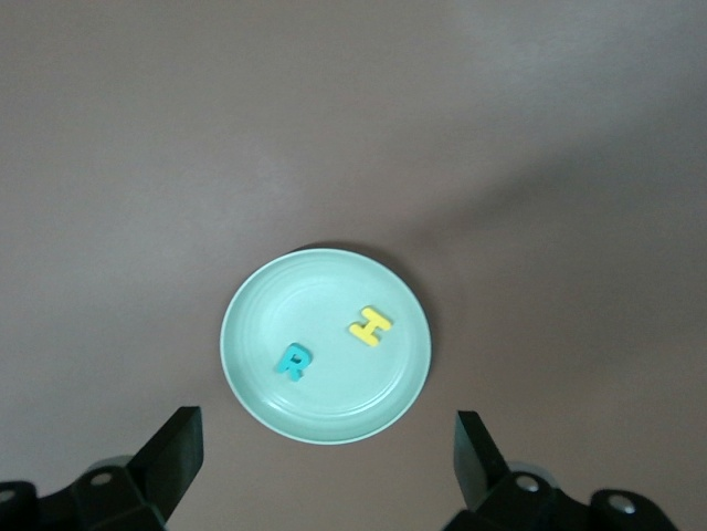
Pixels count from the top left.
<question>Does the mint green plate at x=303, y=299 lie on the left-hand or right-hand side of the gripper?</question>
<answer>Left</answer>
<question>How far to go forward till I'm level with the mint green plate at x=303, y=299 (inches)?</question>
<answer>10.1 inches</answer>
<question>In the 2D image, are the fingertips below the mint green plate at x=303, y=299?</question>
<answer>Yes</answer>
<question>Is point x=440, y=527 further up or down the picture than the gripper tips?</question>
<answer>Down</answer>
